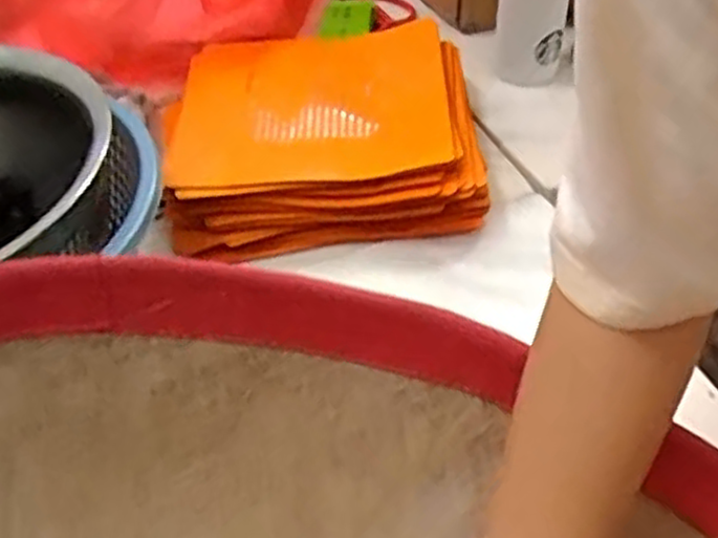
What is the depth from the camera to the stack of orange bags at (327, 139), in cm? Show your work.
Edge pixels: (163, 162), (474, 124)
Physical size parallel to the image plane ≈ 29.2 cm
Apparent size = √((474 - 163)² + (162 - 124)²) = 313 px
Focal length ≈ 810 px
Distance = focal length × physical size / apparent size = 810 × 29.2 / 313 = 75.6 cm
